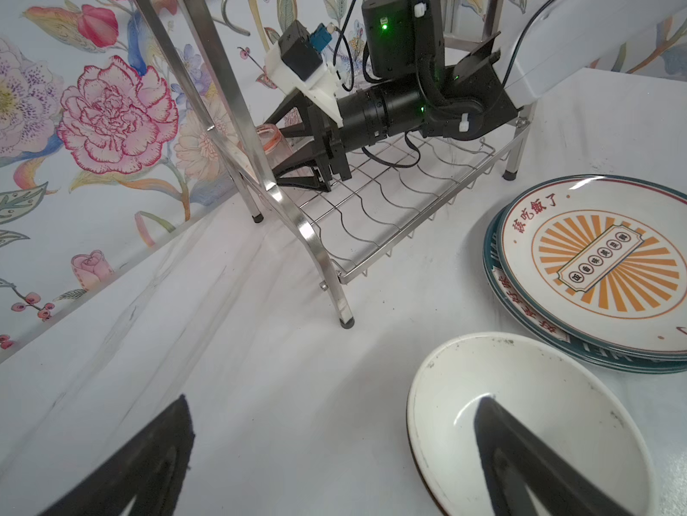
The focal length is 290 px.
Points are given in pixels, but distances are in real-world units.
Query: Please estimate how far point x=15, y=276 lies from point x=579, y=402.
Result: ~637 mm.
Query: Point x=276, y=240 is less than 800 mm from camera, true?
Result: Yes.
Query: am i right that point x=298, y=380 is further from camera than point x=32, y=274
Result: No.
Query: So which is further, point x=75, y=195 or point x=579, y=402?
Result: Point x=75, y=195.
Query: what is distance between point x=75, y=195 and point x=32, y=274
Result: ~124 mm.
